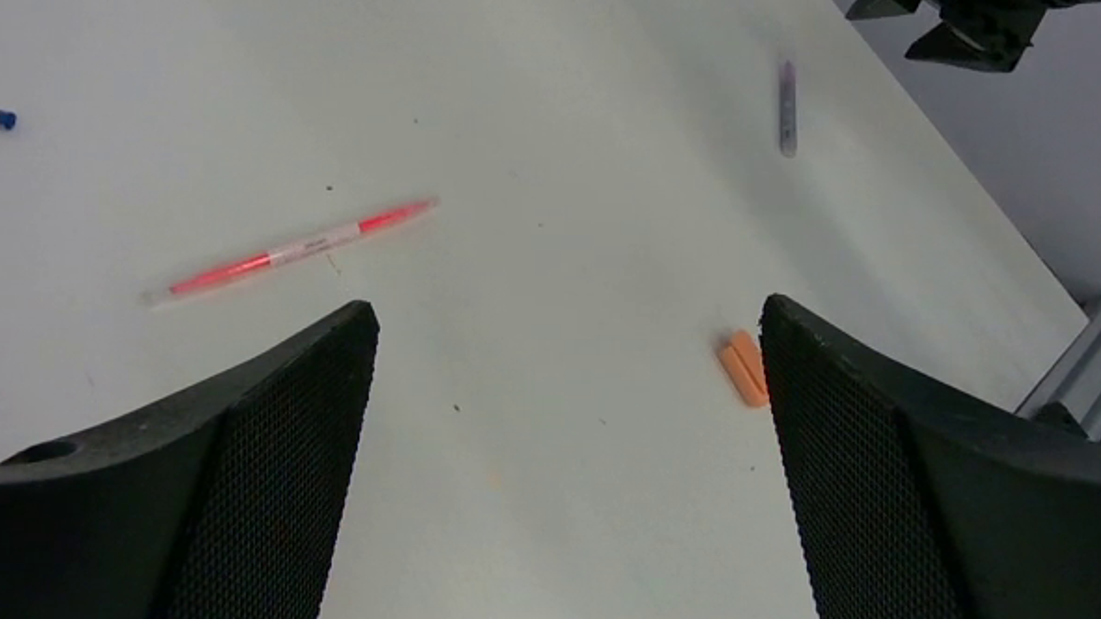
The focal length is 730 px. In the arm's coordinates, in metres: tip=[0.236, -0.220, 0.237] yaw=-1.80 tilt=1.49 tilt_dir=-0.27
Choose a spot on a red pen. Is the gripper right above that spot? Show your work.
Red pen: pixel (371, 224)
Spot straight below the gripper: (357, 532)
Error right in the image: about -0.018 m
Error up in the image: about 0.154 m
Image right, in the arm's axes = (cos(yaw), sin(yaw)) = (cos(-1.80), sin(-1.80)) = (-0.227, -0.974)
Image up, in the arm's axes = (-sin(yaw), cos(yaw)) = (0.974, -0.227)
Move = error right * image right + error up * image up = -0.018 * (-0.227, -0.974) + 0.154 * (0.974, -0.227) = (0.154, -0.017) m
Goal = tip + move = (0.236, -0.220) + (0.154, -0.017) = (0.390, -0.237) m
Distance to move = sqrt(0.154^2 + (-0.017)^2) = 0.155 m
Lined up (within 0.02 m)? 0.155 >= 0.02, so no
